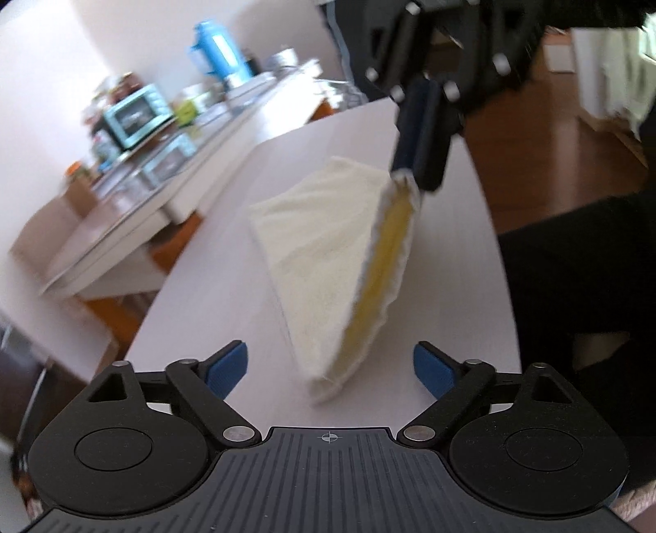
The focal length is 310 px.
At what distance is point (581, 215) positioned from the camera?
0.313 m

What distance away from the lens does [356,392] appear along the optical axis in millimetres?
167

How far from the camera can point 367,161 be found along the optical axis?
0.350 metres

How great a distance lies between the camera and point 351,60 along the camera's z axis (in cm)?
102.1

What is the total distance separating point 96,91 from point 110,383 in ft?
7.336

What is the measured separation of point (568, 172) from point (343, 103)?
3.642 feet

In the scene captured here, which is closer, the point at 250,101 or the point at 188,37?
the point at 250,101

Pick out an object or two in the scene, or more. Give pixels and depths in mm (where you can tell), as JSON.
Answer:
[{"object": "towel", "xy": [328, 254], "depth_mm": 260}, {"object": "glass-topped side table", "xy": [123, 222]}, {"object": "white table", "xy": [230, 263], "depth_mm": 327}, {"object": "teal toaster oven", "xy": [137, 111], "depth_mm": 1413}, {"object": "blue kettle", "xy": [219, 51], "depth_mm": 855}]

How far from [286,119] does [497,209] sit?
0.912 meters

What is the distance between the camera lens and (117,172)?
1.494 meters

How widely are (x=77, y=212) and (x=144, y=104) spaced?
781 mm

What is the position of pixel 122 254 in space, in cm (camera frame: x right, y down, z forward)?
(-31.4, -2.5, 39.2)

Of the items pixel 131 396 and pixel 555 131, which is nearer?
pixel 131 396

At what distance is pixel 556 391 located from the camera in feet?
0.226

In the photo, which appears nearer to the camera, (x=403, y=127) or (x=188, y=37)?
(x=403, y=127)

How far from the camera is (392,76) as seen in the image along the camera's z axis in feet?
0.474

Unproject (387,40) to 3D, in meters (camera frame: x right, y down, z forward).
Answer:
(0.035, -0.139, 0.144)

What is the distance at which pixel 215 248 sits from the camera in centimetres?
36.7
